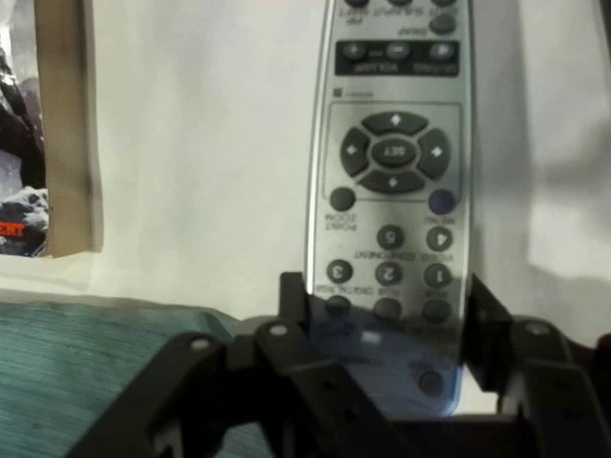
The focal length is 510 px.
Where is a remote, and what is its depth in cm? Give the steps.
Pixel: (389, 187)
Opposite edges: (308, 204), (470, 211)
Span in the image = √((470 - 308)² + (211 - 204)²) = 162 px
True span ≈ 4.6 cm
Distance = focal length · true span / span in the image = 510 · 4.6 / 162 = 14.5 cm
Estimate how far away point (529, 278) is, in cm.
20.7
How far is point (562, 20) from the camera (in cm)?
19.1
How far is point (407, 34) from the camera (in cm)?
15.0
